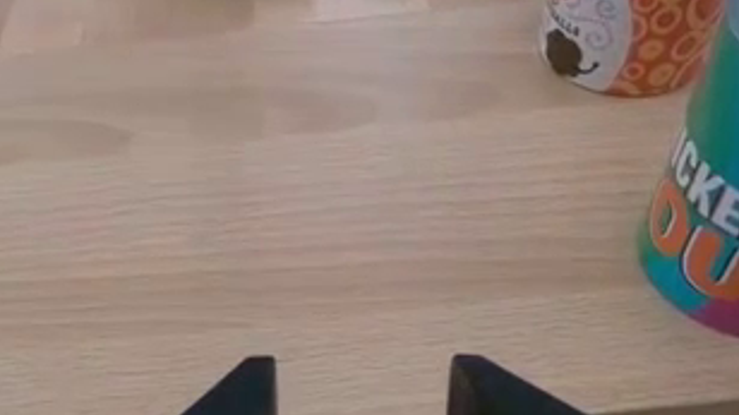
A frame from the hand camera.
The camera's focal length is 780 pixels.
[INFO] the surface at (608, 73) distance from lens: 0.304 metres
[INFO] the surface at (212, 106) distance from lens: 0.310 metres
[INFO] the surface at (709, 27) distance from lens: 0.294 metres
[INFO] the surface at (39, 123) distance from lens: 0.305 metres
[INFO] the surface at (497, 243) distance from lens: 0.261 metres
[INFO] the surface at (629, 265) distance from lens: 0.255 metres
